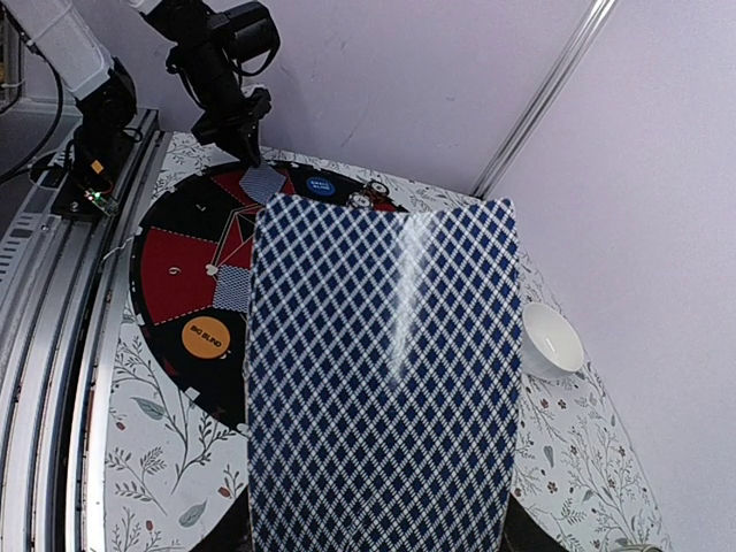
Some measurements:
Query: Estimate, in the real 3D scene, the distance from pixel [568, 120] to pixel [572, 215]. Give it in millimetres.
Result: They're about 206 millimetres apart.
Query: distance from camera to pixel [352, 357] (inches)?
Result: 2.9 inches.
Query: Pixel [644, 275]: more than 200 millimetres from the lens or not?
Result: yes
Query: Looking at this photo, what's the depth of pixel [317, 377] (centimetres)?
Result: It's about 7.2 centimetres away.
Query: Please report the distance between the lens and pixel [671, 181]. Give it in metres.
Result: It's roughly 0.497 metres from the lens.
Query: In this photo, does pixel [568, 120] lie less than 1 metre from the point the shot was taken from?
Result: yes
